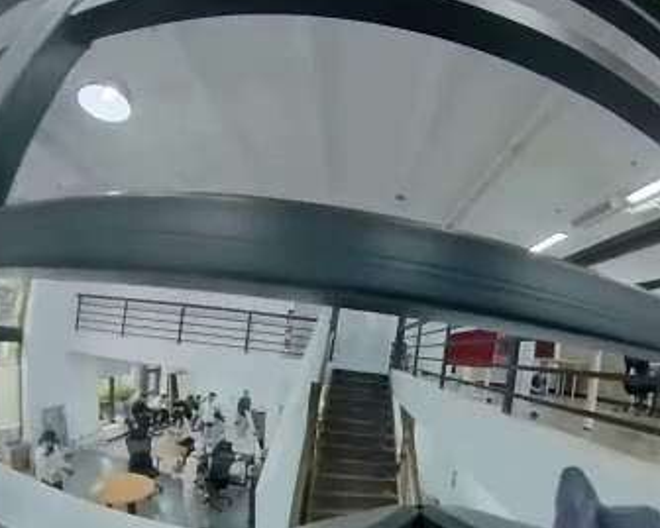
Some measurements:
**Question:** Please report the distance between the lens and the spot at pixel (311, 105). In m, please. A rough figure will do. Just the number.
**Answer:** 4.46

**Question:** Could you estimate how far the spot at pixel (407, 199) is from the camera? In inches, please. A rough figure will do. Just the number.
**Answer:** 245

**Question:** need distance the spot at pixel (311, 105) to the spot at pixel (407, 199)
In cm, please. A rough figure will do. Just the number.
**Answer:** 274

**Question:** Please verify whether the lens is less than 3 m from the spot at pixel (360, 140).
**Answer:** no

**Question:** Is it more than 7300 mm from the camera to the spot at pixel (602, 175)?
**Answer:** no

